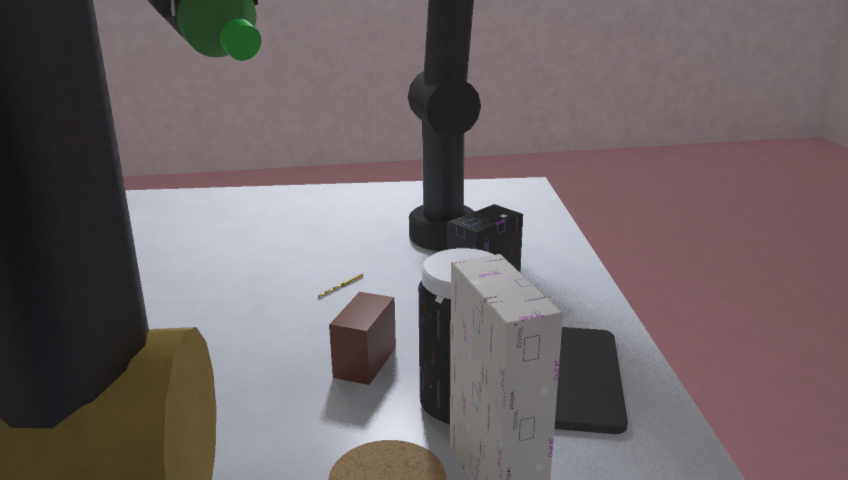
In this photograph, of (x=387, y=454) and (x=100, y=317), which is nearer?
(x=100, y=317)

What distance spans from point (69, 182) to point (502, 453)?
1.075ft

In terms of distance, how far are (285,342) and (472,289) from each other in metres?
0.31

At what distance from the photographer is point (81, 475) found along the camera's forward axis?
0.999 feet

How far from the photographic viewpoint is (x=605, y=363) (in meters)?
0.70

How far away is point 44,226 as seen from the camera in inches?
10.97

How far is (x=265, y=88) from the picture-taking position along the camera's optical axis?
378.0cm

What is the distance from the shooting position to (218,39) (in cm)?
60.6

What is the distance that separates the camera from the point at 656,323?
8.058ft

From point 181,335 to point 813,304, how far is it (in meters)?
2.65

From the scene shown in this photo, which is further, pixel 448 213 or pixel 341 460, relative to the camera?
pixel 448 213

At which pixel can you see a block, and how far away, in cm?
(362, 337), 66.5 cm

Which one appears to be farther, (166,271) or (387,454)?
(166,271)

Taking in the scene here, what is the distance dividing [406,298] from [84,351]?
54.5 cm

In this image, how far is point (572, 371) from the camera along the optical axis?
68.7 cm

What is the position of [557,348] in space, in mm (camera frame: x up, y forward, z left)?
(-69, 479, -85)

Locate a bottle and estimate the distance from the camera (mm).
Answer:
[217,27], 601 mm

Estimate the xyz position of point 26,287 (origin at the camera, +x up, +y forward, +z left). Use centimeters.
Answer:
(-1.8, 28.3, 14.9)

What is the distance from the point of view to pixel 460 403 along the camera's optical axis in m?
0.56
